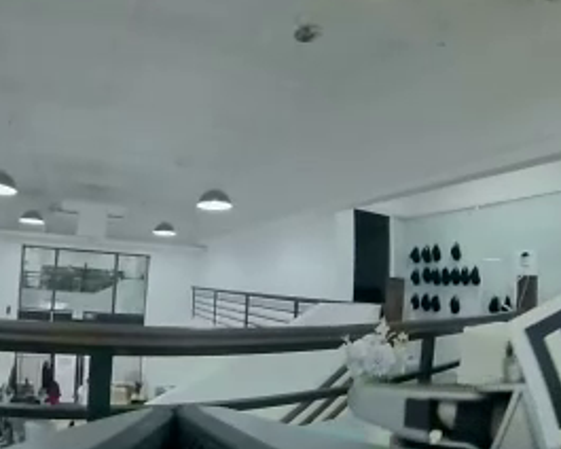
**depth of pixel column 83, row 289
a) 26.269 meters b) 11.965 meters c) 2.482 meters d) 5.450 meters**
d) 5.450 meters

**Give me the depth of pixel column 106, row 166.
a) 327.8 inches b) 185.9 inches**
b) 185.9 inches

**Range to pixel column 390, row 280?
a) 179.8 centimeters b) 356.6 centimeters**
b) 356.6 centimeters

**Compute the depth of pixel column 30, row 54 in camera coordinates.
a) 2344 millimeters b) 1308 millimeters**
a) 2344 millimeters

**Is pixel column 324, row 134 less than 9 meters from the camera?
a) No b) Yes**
b) Yes

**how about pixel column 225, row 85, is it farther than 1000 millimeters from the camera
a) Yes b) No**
a) Yes

